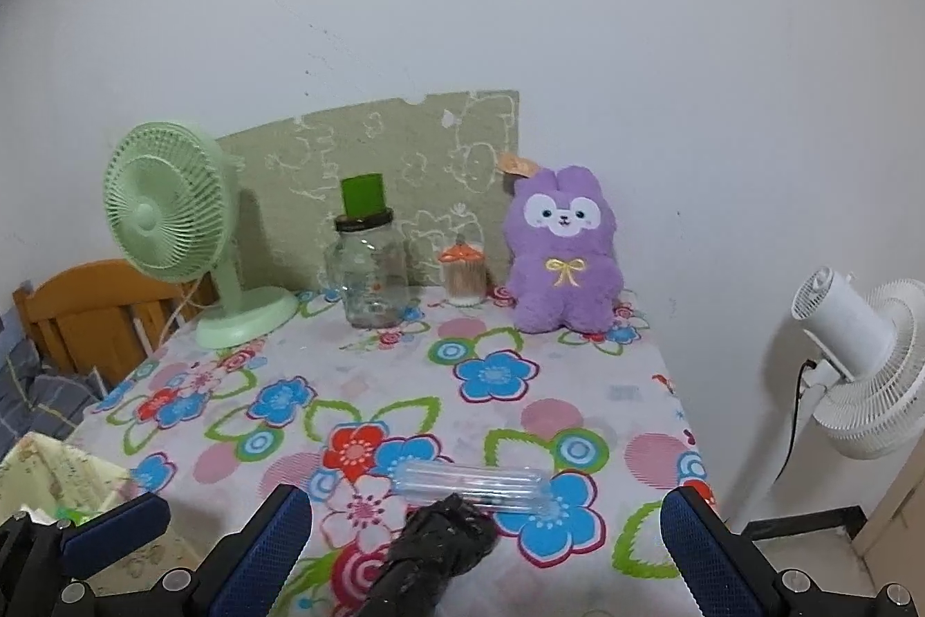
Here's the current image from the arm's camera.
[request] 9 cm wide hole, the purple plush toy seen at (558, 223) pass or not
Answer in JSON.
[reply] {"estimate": false}
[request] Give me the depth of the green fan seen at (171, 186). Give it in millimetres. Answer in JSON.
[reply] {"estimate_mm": 354}
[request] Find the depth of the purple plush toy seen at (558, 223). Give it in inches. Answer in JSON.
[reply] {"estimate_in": 19}
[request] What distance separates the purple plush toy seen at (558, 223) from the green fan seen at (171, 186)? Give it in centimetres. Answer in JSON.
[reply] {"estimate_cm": 46}
